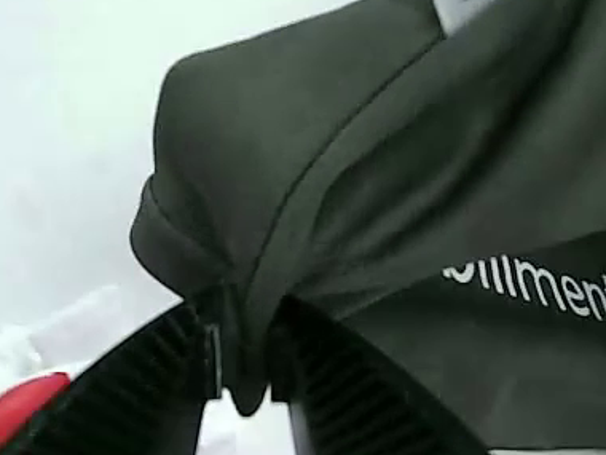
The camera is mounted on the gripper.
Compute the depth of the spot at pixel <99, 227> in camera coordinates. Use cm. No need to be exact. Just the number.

39

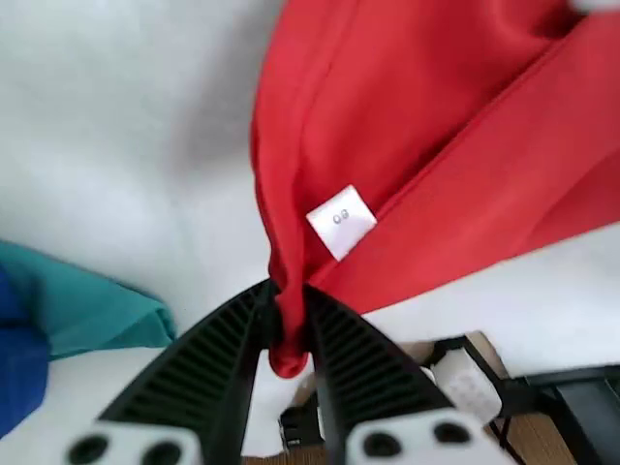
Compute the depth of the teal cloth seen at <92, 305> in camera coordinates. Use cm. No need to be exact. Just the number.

19

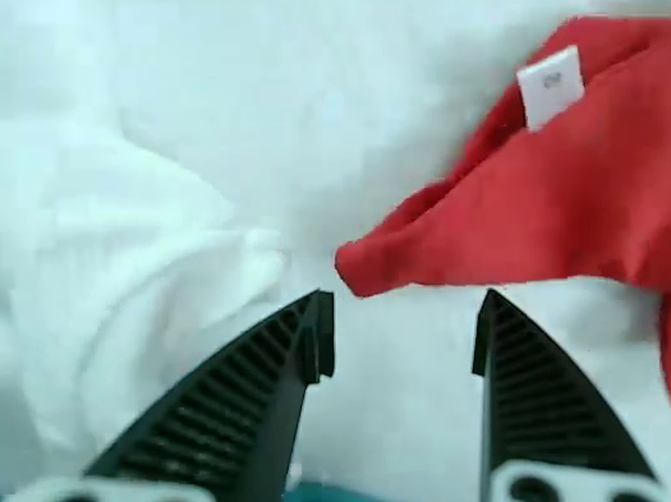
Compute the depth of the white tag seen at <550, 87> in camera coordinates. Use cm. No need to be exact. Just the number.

15

